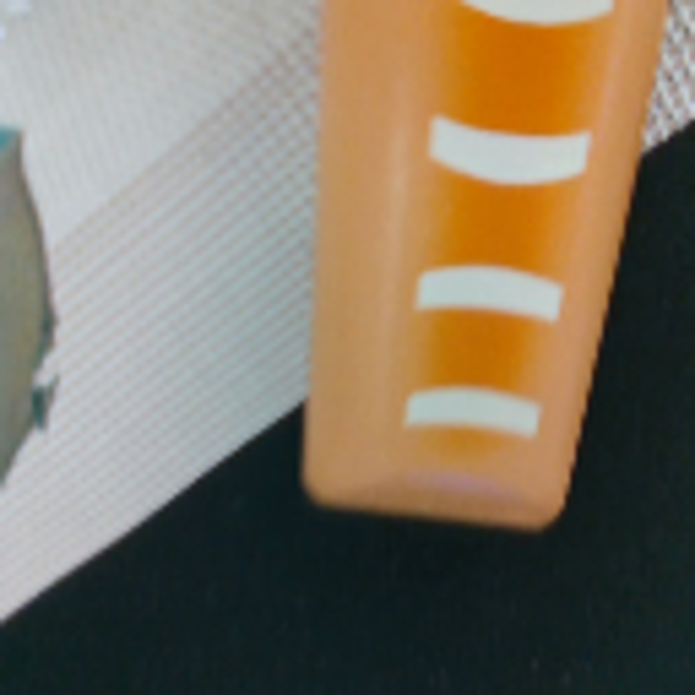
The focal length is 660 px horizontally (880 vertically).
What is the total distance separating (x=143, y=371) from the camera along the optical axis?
0.14m

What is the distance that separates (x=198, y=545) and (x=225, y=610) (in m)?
0.01

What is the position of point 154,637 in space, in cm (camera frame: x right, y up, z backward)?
(-4.6, -5.1, -15.8)

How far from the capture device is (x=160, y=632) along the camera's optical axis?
15.8 cm

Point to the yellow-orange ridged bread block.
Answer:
[491,247]

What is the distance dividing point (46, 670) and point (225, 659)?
0.149 feet

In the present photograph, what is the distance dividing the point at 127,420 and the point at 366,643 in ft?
0.21

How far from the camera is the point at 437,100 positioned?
10.0 centimetres

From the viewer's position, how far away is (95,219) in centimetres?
12.8

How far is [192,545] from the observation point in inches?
5.95

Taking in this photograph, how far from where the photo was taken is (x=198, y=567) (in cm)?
15.3

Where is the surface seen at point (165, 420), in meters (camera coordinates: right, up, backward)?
(-0.039, -0.011, -0.143)

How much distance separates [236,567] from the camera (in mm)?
152

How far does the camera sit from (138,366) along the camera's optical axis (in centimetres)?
13.9

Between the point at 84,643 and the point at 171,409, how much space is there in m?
0.05
